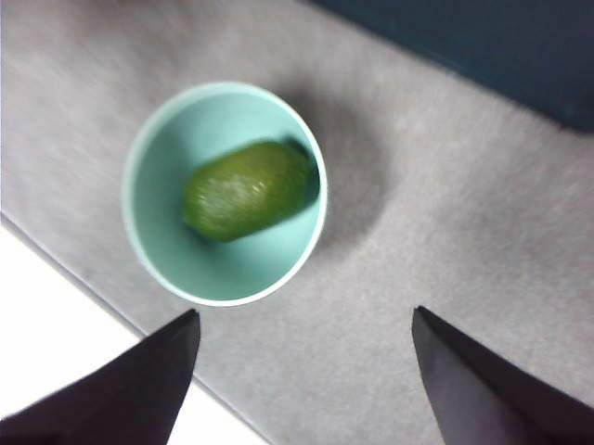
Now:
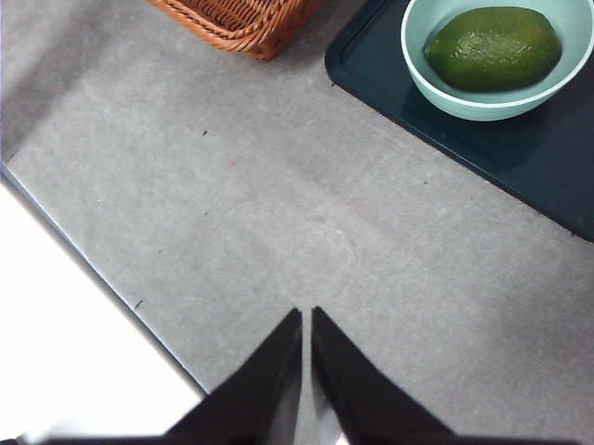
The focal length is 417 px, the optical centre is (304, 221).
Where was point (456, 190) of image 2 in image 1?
[415, 92]
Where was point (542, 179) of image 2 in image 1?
[521, 60]
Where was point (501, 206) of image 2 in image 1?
[471, 104]
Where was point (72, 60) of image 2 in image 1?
out of view
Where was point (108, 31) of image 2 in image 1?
out of view
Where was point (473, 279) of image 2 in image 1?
[442, 200]
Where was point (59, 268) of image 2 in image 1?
[1, 247]
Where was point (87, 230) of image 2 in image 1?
[17, 202]
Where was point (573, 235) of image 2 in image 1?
[561, 128]
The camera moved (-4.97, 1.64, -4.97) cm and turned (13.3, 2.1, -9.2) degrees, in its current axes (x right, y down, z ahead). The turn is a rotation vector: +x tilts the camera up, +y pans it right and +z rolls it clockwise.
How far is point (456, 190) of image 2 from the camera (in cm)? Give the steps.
Same point in image 1: (415, 92)
Lens distortion: small
With the camera's turn undone = (415, 92) rotated by (-13.3, -2.1, 9.2) degrees = (406, 210)
Disparity in x = 406 - 456 = -50 px
Pixels from centre = 406 - 304 = 102 px
Depth = (focal length · move right - pixels from centre · move ahead) / disparity = (417 · (-4.97) - 102 · (-4.97)) / (-50) = (-2072.49 - (-506.94)) / (-50) = -1565.55 / (-50) = 31.3 cm
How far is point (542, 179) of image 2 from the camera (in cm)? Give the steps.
Same point in image 1: (521, 60)
Lens distortion: small
With the camera's turn undone = (521, 60) rotated by (-13.3, -2.1, 9.2) degrees = (506, 198)
Disparity in x = 506 - 542 = -36 px
Pixels from centre = 506 - 304 = 202 px
Depth = (focal length · move right - pixels from centre · move ahead) / disparity = (417 · (-4.97) - 202 · (-4.97)) / (-36) = (-2072.49 - (-1003.94)) / (-36) = -1068.55 / (-36) = 29.7 cm
